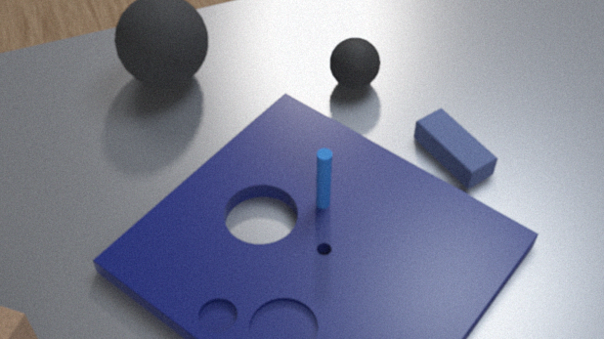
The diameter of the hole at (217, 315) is 23 mm.
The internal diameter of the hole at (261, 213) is 48 mm.
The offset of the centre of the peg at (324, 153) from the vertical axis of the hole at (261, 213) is 41 mm.
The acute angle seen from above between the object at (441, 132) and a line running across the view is 56 degrees.
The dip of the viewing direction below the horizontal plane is 50 degrees.
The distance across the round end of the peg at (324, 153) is 10 mm.
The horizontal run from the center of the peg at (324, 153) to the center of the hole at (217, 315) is 105 mm.
